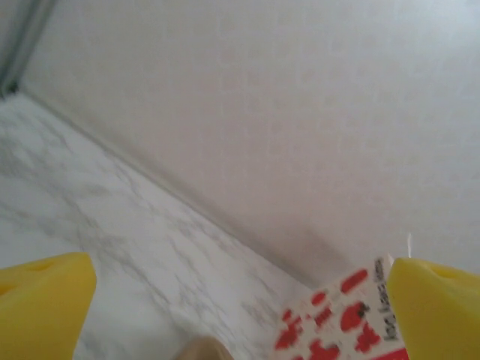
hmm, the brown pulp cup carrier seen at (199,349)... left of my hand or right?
Horizontally, the brown pulp cup carrier seen at (199,349) is offset from the gripper to the left.
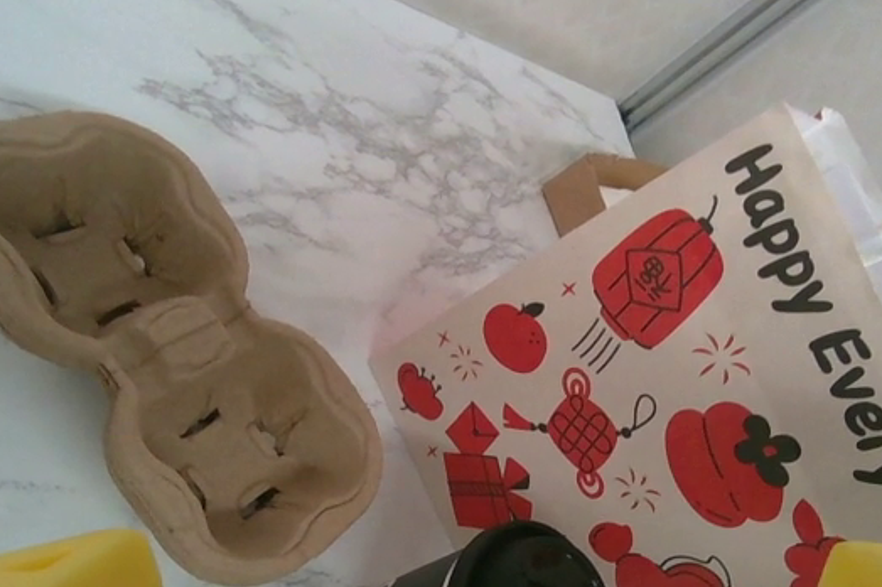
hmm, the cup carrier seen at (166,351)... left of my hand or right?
Horizontally, the cup carrier seen at (166,351) is offset from the gripper to the left.
